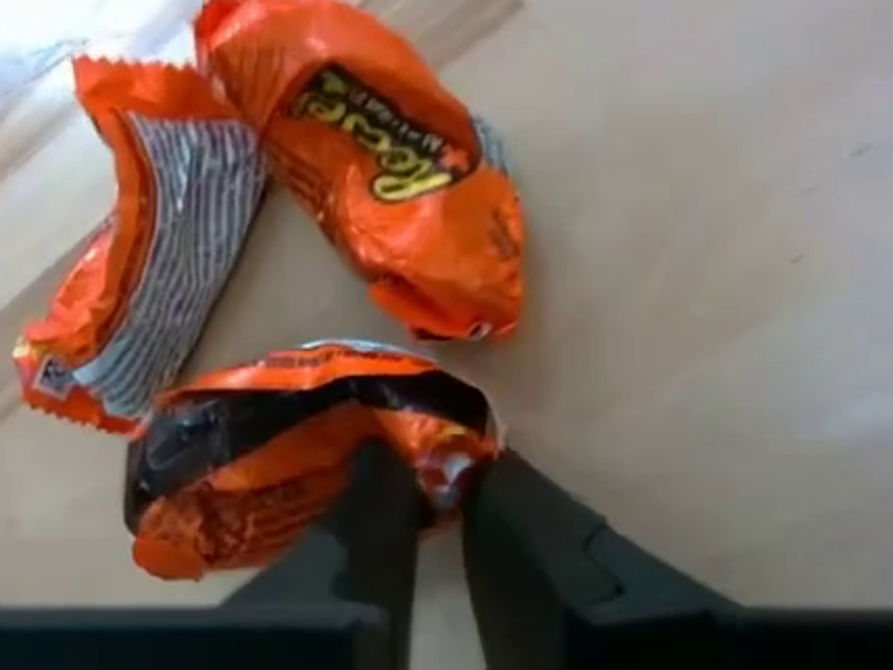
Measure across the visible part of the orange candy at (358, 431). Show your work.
Physical size ≈ 6.2 cm
Edge pixels: (125, 500), (486, 395)
Apparent size = sqrt((486 - 125)^2 + (500 - 395)^2) = 376 px
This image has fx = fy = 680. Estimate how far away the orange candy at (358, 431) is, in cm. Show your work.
Distance from the camera = focal length * physical size / apparent size = 680 * 6.2 / 376 = 11.2 cm
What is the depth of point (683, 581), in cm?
6.3
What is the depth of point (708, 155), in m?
0.11
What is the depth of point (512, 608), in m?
0.08
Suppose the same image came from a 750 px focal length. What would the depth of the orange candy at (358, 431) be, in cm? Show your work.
Distance from the camera = focal length * physical size / apparent size = 750 * 6.2 / 376 = 12.4 cm
